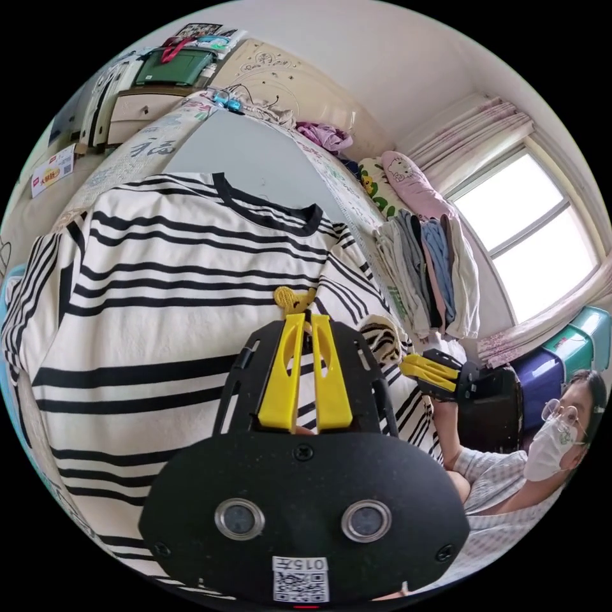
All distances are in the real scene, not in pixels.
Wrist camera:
Point (385, 201) and point (393, 212) sit about 13 centimeters from each other.
The estimated depth of point (238, 187) from the camera is 27 centimeters.
The straight-line distance between point (292, 451) and point (266, 180) is 47 centimeters.
Between point (292, 451) and point (393, 212), the object deeper in the scene is point (393, 212).
Measured in 3D, the distance from point (238, 187) to point (327, 155) is 136 centimeters.
The estimated depth of point (385, 201) from the camera is 115 centimeters.
